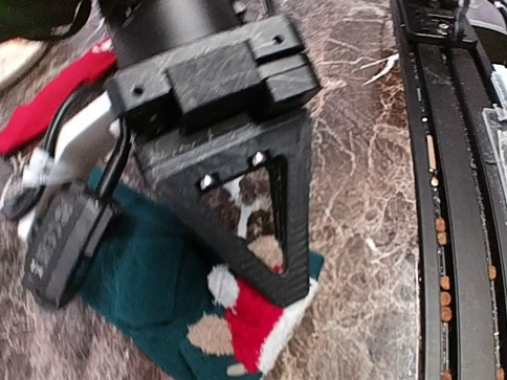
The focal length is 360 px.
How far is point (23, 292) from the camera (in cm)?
19.2
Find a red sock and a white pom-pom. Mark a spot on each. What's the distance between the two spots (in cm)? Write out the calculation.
Red sock: at (31, 119), depth ≈ 27.4 cm
White pom-pom: at (222, 284), depth ≈ 15.3 cm
Gap across the image ≈ 27.1 cm
Depth gap = 27.4 − 15.3 = 12.1 cm
Total distance = √(gap across the image² + depth gap²) = √(27.1² + 12.1²) = 29.7 cm
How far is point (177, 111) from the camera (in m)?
0.099
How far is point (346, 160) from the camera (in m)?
0.222
